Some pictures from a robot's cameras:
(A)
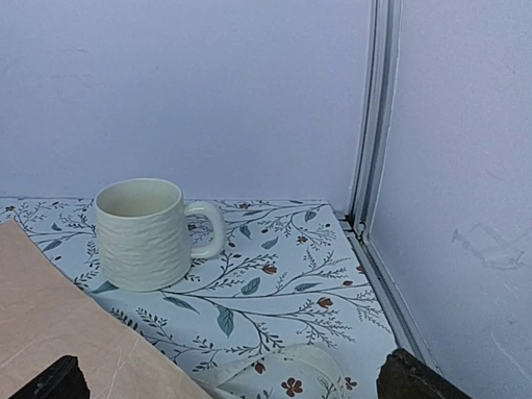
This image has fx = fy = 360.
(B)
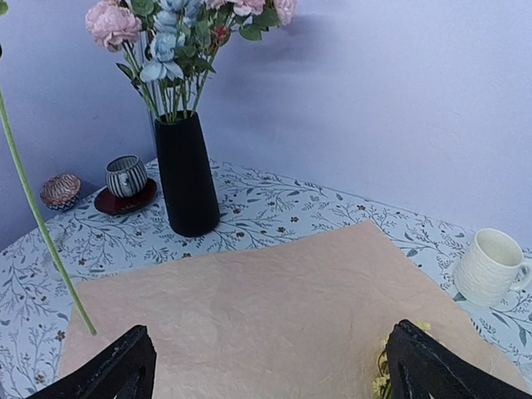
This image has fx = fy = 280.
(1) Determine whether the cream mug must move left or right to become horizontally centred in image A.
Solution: Right.
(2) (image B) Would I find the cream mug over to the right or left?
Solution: Right.
